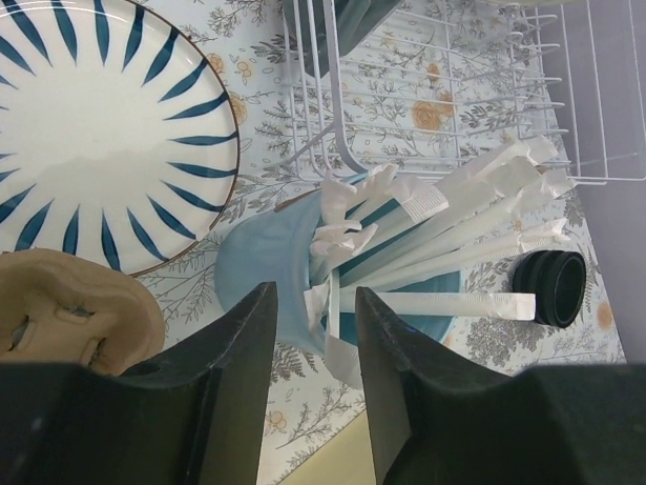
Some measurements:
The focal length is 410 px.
What's the z-distance of the spot at pixel 289,277 from the camera?
Answer: 0.205 m
Of the blue-striped plate @ 95,125 and the loose black lid @ 553,288, which one is farther from the camera?
Answer: The loose black lid
Give the depth of the spot at pixel 251,331 relative to the camera.
Answer: 0.098 m
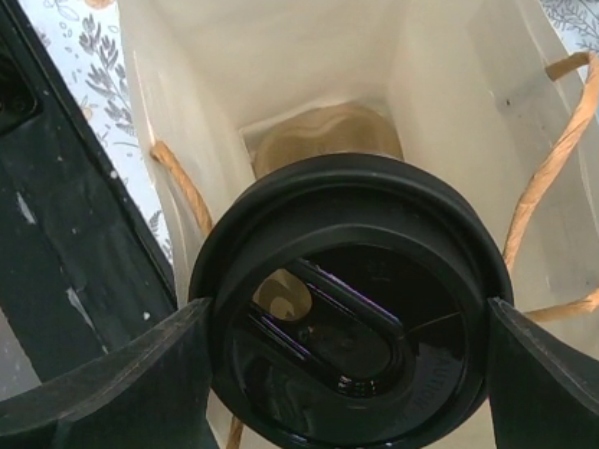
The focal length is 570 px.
What's the z-distance of the spot at pixel 170,19 from the camera?
Answer: 0.222 m
Of the dark takeout coffee cup @ 349,298 and the spot at pixel 140,315, which one is farther from the camera?
Answer: The spot at pixel 140,315
Give the depth of the spot at pixel 108,246 relative to the camera.
Answer: 0.465 m
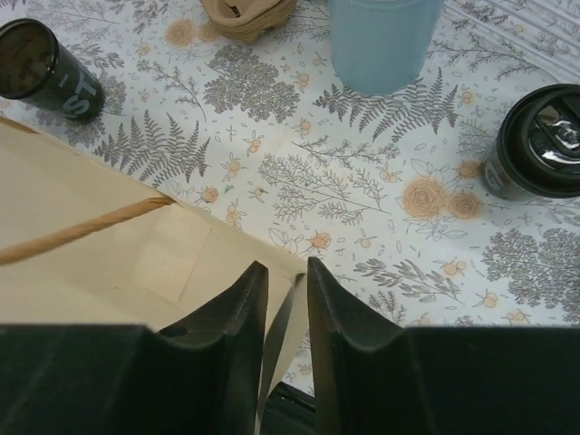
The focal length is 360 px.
What's the z-distance of the dark lidded coffee cup @ 544,140 from the camera?
Answer: 0.264 m
Of the spot at pixel 78,26 and the spot at pixel 67,102, which one is farther from the camera?
Answer: The spot at pixel 78,26
Give the depth of the spot at pixel 539,140 relative to the camera.
Answer: 0.264 m
